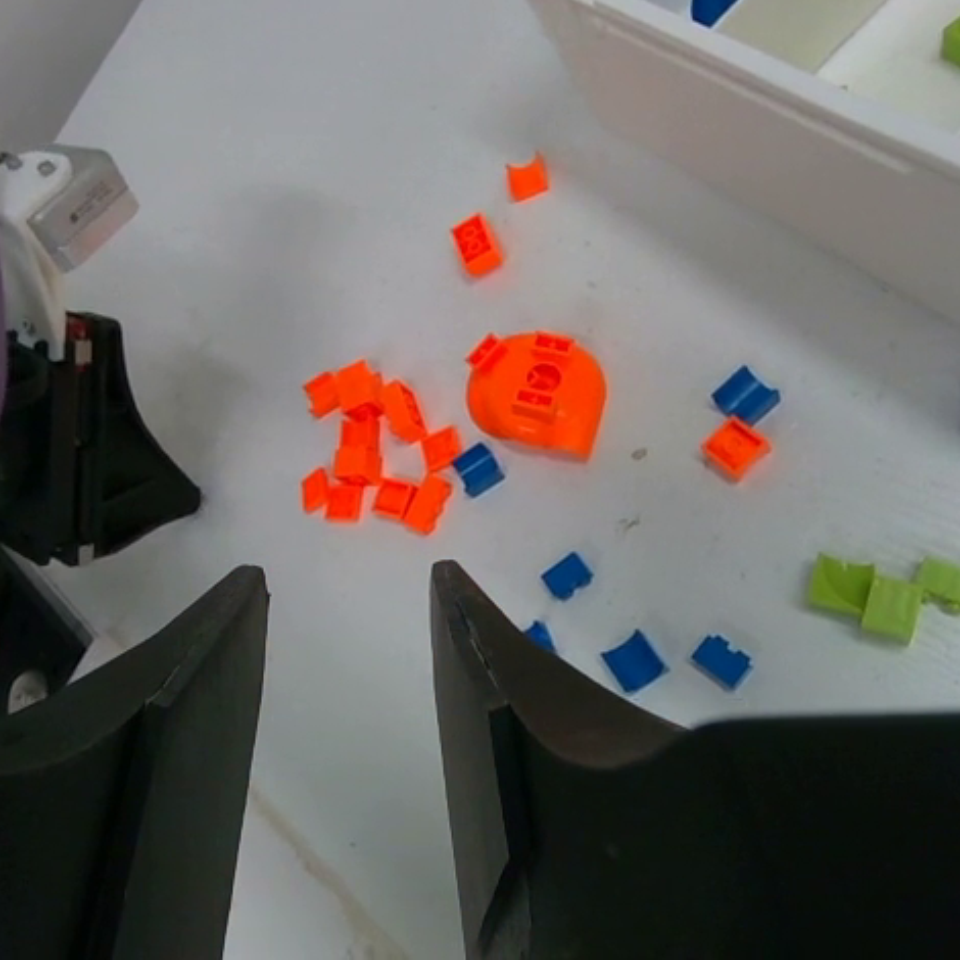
Which side of the photo is the blue brick seen at [728, 664] on, left or right? Right
Exchanging the small orange lego seen at [736, 444] with the green brick seen at [954, 587], does the small orange lego seen at [736, 444] travel toward the image's right or left side? Right
If the small orange lego seen at [736, 444] slid steadily leftward across the picture while the green brick seen at [954, 587] stayed put, would their side-to-side gap shrink at first? No
